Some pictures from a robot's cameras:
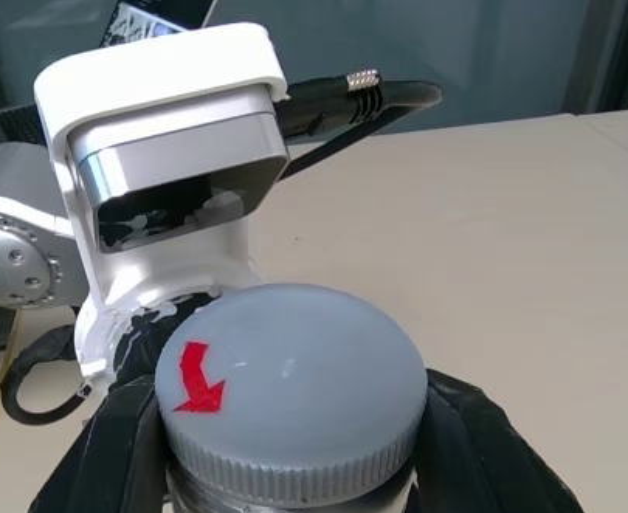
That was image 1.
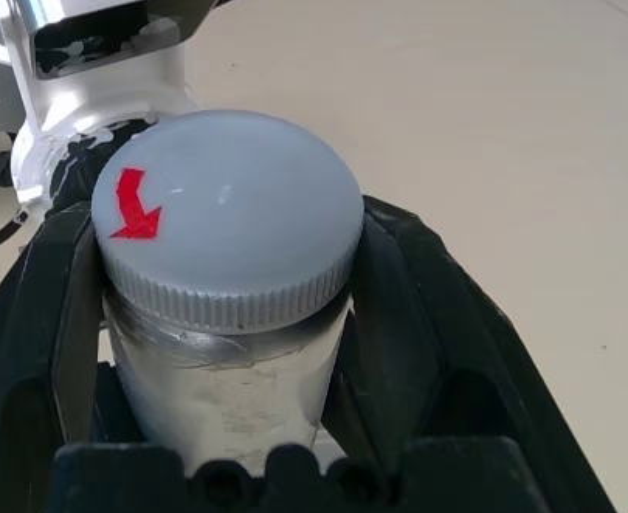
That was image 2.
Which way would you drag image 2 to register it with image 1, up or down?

down

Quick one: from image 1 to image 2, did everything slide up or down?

up

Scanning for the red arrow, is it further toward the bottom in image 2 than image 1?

no

